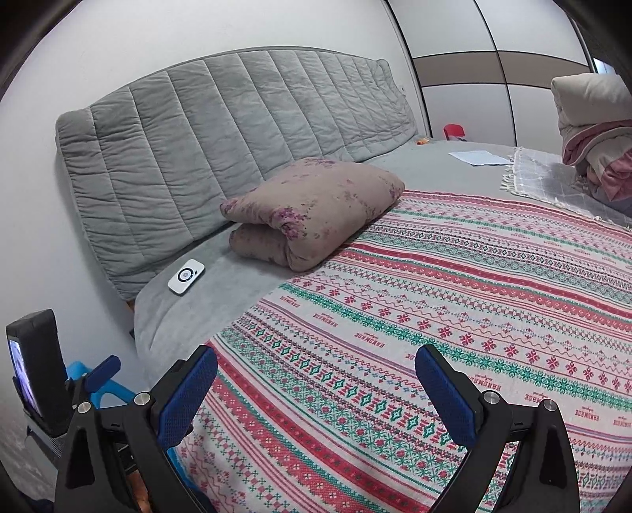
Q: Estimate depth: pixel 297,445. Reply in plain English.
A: Somewhere near 192 mm.
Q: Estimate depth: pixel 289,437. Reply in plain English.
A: Somewhere near 202 mm.
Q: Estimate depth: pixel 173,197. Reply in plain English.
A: Somewhere near 583 mm.
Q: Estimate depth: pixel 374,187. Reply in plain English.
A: Somewhere near 521 mm.
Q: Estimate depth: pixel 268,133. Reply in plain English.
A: Somewhere near 723 mm.
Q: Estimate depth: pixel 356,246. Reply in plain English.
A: Somewhere near 448 mm.
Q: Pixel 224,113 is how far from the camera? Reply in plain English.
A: The depth is 616 mm.
